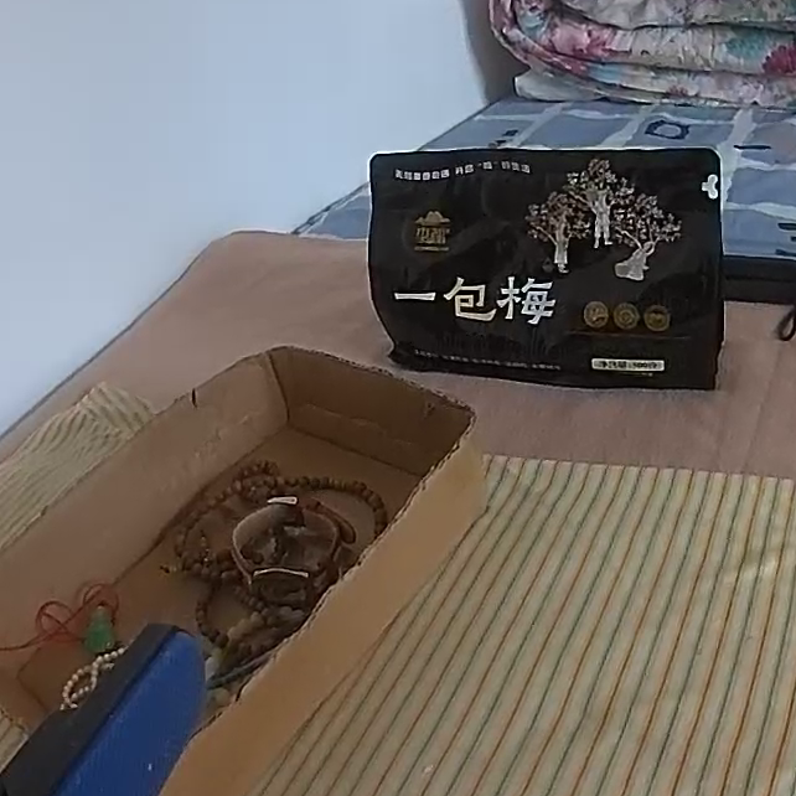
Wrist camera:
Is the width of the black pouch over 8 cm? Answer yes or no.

Yes

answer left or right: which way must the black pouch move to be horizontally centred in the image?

Left

